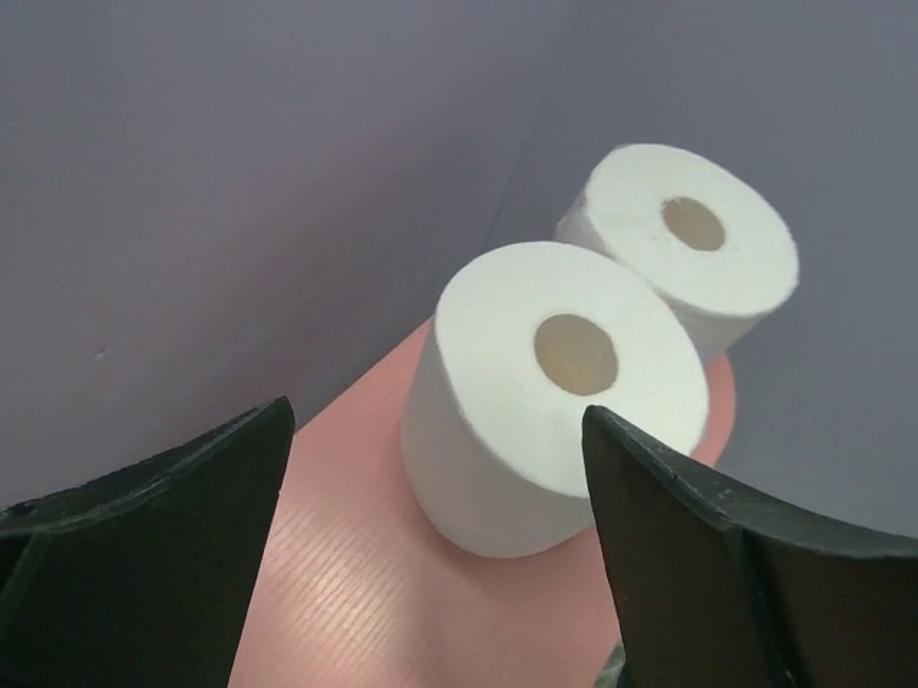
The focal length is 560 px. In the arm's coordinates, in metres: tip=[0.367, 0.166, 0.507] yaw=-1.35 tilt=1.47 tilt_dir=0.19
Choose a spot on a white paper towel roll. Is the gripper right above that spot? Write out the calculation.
White paper towel roll: pixel (547, 330)
Going straight down, the gripper lands at: (371, 540)
Offset right in the image: about 0.051 m
Offset up in the image: about 0.060 m
Image right, in the arm's axes = (cos(yaw), sin(yaw)) = (cos(-1.35), sin(-1.35)) = (0.219, -0.976)
Image up, in the arm's axes = (-sin(yaw), cos(yaw)) = (0.976, 0.219)
Move = offset right * image right + offset up * image up = 0.051 * (0.219, -0.976) + 0.060 * (0.976, 0.219) = (0.070, -0.037) m
Goal = tip + move = (0.367, 0.166) + (0.070, -0.037) = (0.437, 0.129) m
Distance to move = sqrt(0.070^2 + (-0.037)^2) = 0.079 m
Lined up (within 0.02 m)? 0.079 >= 0.02, so no
